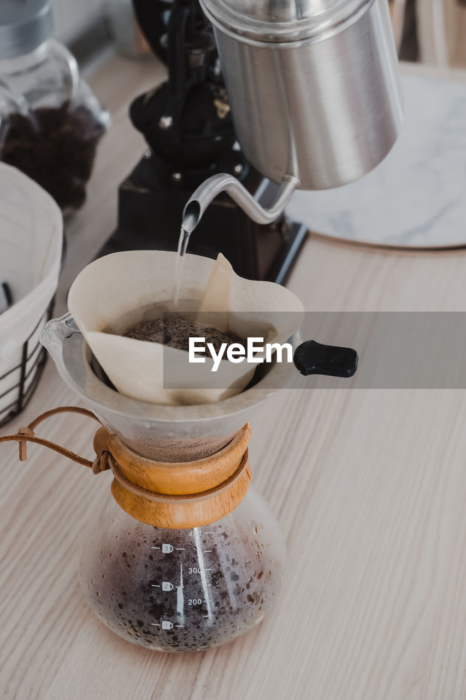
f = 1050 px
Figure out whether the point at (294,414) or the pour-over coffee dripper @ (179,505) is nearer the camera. The pour-over coffee dripper @ (179,505)
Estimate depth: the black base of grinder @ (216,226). Around 33.6 in
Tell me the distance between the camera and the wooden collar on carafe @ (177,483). Around 22.5 in
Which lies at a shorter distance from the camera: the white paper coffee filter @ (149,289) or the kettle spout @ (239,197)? The white paper coffee filter
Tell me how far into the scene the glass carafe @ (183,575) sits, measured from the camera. Around 23.8 in
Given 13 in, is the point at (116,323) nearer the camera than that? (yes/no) No
